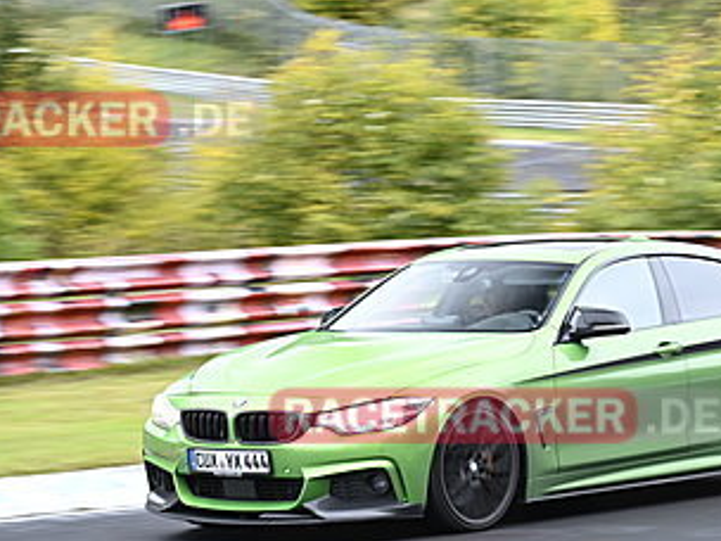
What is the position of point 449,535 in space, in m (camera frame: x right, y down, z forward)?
(0.43, 1.27, 11.17)

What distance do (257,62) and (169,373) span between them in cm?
3627

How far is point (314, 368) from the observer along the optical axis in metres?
11.2

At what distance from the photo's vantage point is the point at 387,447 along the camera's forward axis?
10820mm

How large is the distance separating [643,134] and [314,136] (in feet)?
15.8

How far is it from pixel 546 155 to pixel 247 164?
2226 centimetres

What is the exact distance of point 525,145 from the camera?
47162 millimetres

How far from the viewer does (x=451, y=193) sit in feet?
78.8

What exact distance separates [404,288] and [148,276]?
7425 millimetres

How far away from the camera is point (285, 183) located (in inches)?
931

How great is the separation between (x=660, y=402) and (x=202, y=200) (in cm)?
1286

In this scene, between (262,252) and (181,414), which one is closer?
(181,414)

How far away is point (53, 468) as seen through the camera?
1394cm

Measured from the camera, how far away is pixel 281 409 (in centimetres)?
1090

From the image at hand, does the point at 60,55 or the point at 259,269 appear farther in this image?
the point at 60,55

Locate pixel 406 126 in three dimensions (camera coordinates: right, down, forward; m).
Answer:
(0.48, -1.48, 23.90)

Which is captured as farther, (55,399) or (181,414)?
(55,399)

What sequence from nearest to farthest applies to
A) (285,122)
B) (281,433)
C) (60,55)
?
(281,433) < (285,122) < (60,55)

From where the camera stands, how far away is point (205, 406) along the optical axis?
36.6 ft

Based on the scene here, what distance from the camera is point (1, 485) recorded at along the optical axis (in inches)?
531

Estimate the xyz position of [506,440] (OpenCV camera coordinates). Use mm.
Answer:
(707, 822, 11262)

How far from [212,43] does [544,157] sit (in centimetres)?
1329

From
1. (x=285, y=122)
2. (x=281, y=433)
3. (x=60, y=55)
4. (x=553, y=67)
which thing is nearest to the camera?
(x=281, y=433)
